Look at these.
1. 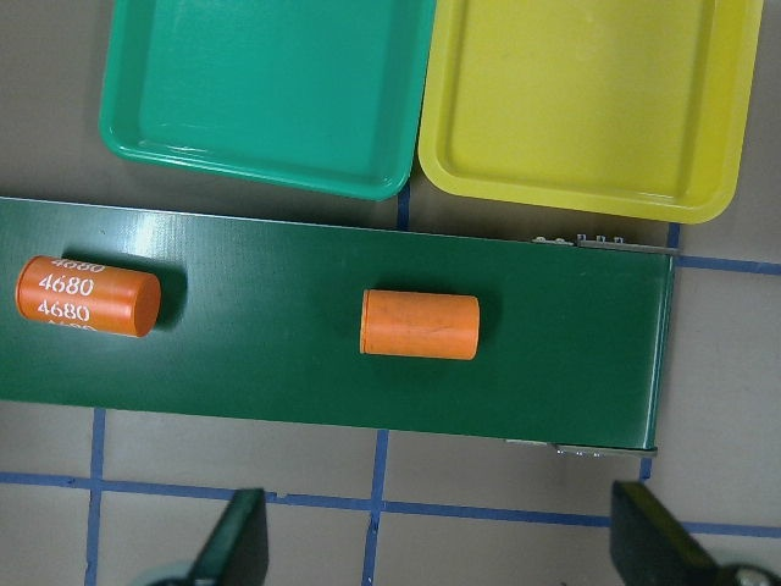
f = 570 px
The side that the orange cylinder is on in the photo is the left.
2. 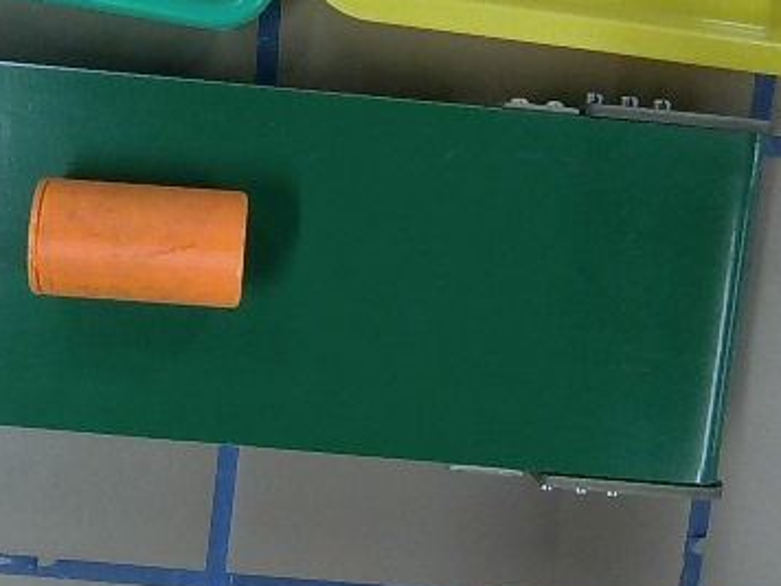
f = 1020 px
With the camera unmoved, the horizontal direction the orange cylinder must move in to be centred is right.
